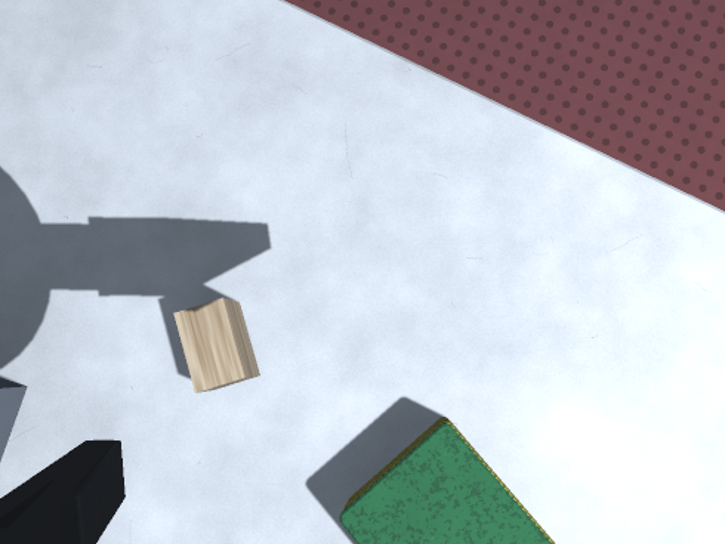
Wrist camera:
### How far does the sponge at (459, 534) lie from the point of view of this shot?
~31.1 centimetres.

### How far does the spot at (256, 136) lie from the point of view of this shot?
~37.7 centimetres.

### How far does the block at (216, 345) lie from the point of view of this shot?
~33.6 centimetres.

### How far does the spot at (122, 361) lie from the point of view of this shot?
~37.0 centimetres.

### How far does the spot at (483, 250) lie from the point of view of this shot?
~36.1 centimetres.

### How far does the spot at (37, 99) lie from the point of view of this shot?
~38.9 centimetres.

